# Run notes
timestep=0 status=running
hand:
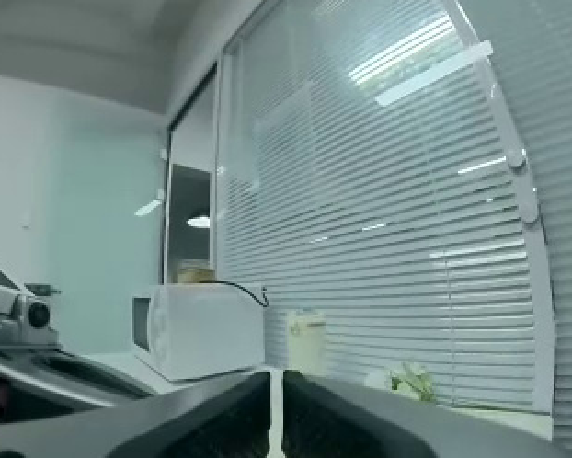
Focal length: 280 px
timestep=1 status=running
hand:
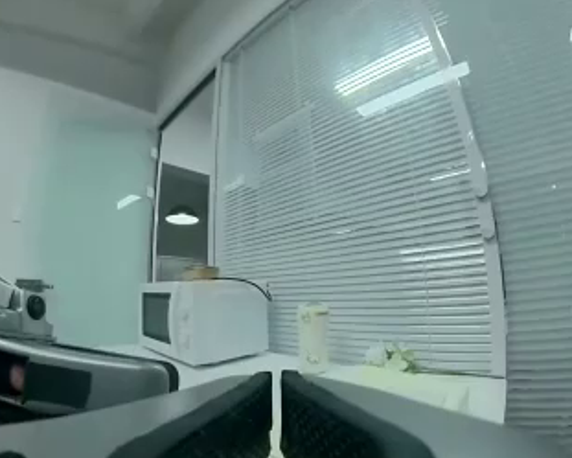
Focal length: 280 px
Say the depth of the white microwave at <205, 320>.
Approximately 74.0 cm.
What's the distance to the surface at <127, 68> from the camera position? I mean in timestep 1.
Somewhere near 203.1 cm.
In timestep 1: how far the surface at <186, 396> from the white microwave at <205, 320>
It comes to 71.2 cm.
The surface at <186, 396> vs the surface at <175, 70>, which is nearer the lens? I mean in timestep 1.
The surface at <186, 396> is nearer the lens.
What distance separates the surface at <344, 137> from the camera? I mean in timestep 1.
It's 89.4 cm away.
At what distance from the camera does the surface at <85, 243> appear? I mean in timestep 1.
Estimated at 158.4 cm.
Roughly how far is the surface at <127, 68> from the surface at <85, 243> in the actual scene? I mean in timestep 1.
Looks like 156.9 cm.
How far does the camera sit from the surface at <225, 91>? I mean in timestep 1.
Somewhere near 147.2 cm.
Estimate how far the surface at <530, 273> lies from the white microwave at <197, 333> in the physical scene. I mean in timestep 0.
That's roughly 71.9 cm.
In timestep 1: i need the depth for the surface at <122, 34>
That's 203.7 cm.
